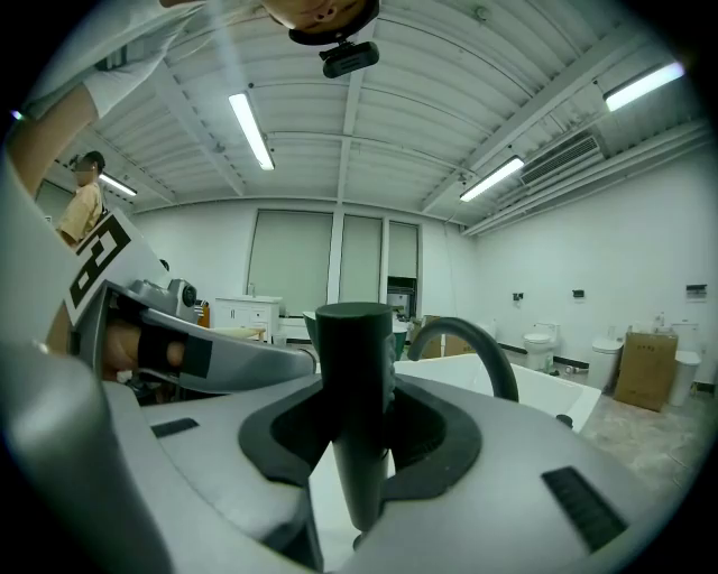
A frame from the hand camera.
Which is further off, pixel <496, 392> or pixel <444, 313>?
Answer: pixel <444, 313>
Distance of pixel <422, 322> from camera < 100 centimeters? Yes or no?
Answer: no
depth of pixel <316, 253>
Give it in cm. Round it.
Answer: 319 centimeters
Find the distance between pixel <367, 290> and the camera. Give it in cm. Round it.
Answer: 334 centimeters
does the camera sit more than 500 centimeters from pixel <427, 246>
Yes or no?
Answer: no
